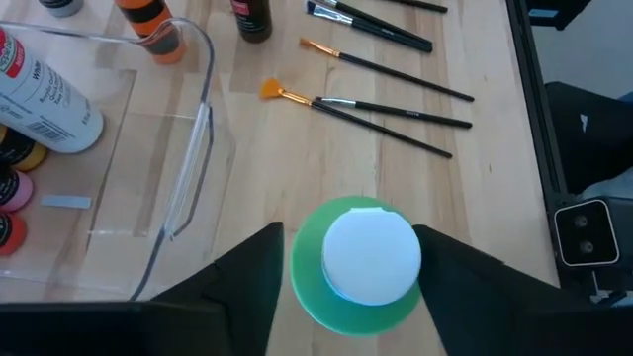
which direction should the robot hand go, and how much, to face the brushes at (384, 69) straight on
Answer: 5.0 centimeters to the right and 5.1 centimeters up, roughly.
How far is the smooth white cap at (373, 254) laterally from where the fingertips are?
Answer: For the smooth white cap at (373, 254): 0.5 centimeters to the right.
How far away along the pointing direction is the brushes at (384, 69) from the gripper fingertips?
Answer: Around 22.1 centimeters to go.
